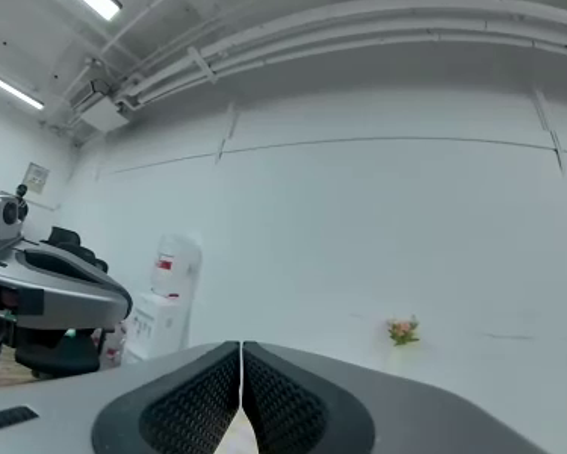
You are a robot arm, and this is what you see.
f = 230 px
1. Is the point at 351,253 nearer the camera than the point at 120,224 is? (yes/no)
yes
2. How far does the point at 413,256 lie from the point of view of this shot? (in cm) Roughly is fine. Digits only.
116
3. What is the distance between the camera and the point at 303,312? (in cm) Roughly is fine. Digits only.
127
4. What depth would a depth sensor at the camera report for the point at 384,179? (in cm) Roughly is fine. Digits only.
134
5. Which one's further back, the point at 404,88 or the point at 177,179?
point at 177,179
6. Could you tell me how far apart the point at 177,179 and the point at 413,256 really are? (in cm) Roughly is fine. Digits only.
199
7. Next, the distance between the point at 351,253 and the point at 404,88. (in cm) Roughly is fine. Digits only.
128
